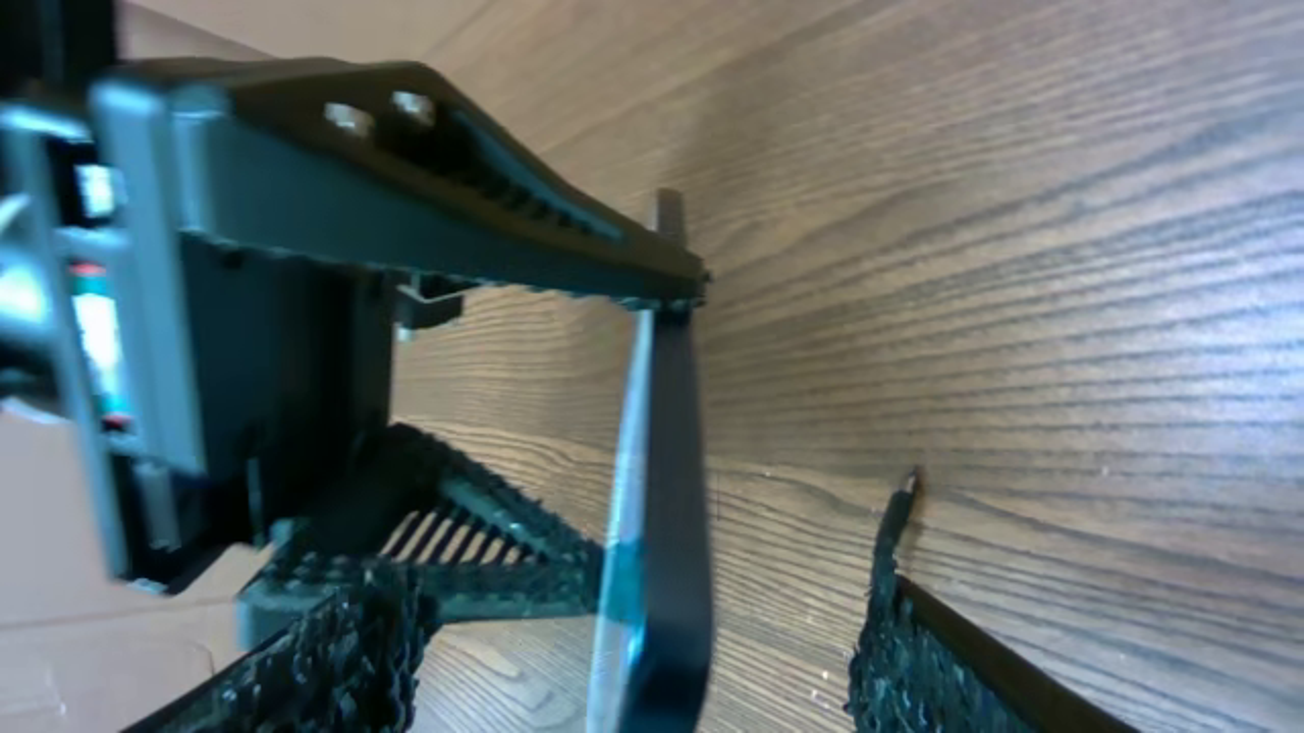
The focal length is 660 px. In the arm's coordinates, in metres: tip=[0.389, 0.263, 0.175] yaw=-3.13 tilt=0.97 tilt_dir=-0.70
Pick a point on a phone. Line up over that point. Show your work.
Phone: pixel (657, 532)
Going straight down, the gripper lands at: (1062, 522)
Error right in the picture ≈ 0.016 m (measured parallel to the ground, though from here the point appears left of the landing spot)
Error up in the picture ≈ 0.013 m
Picture right, in the arm's axes = (cos(yaw), sin(yaw)) = (cos(-3.13), sin(-3.13)) = (-1.000, -0.012)
Picture up, in the arm's axes = (-sin(yaw), cos(yaw)) = (0.012, -1.000)
Move = error right × picture right + error up × picture up = 0.016 × (-1.000, -0.012) + 0.013 × (0.012, -1.000) = (-0.016, -0.013) m
Goal = tip + move = (0.389, 0.263) + (-0.016, -0.013) = (0.373, 0.250) m
Distance to move = √((-0.016)² + (-0.013)²) = 0.021 m
Lined up before moving (within 0.02 m)? 0.021 ≥ 0.02, so no
